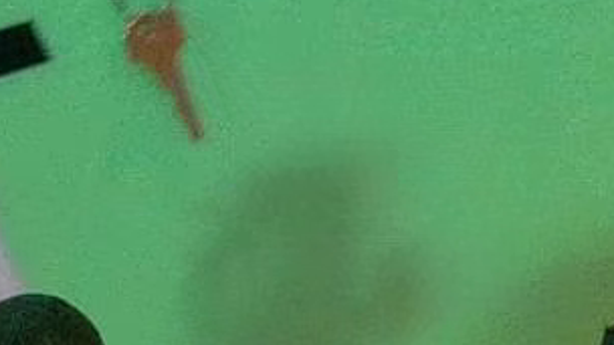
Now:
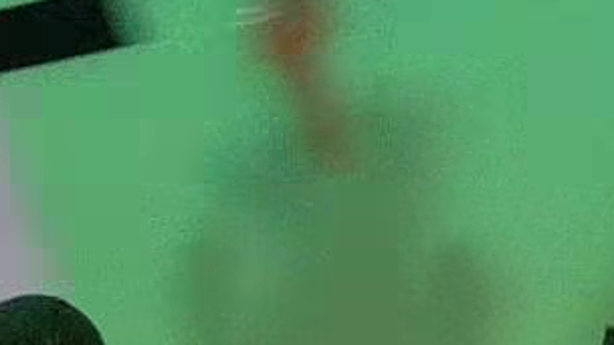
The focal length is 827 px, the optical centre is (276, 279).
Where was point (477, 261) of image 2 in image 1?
[323, 204]
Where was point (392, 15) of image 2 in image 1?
[231, 27]
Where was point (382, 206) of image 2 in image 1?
[246, 168]
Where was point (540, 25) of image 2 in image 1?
[336, 27]
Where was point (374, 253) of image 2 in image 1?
[245, 204]
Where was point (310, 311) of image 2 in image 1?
[204, 255]
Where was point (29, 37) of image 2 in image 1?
out of view
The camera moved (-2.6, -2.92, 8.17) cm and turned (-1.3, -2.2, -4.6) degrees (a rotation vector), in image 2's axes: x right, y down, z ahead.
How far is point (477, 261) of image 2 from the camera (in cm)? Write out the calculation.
Same point in image 1: (323, 204)
Lens distortion: small
With the camera's turn undone = (323, 204) rotated by (1.3, 2.2, 4.6) degrees = (362, 190)
Disparity in x = 362 - 477 = -115 px
Pixels from centre = 362 - 276 = 86 px
Depth = (focal length × move right - pixels from centre × move ahead) / disparity = (827 × (-2.6) - 86 × 8.17) / (-115) = (-2150.2 - 702.62) / (-115) = -2852.82 / (-115) = 24.8 cm
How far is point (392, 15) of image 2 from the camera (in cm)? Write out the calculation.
Same point in image 1: (231, 27)
Lens distortion: small
With the camera's turn undone = (231, 27) rotated by (1.3, 2.2, 4.6) degrees = (284, 5)
Disparity in x = 284 - 392 = -108 px
Pixels from centre = 284 - 276 = 8 px
Depth = (focal length × move right - pixels from centre × move ahead) / disparity = (827 × (-2.6) - 8 × 8.17) / (-108) = (-2150.2 - 65.36) / (-108) = -2215.56 / (-108) = 20.5 cm
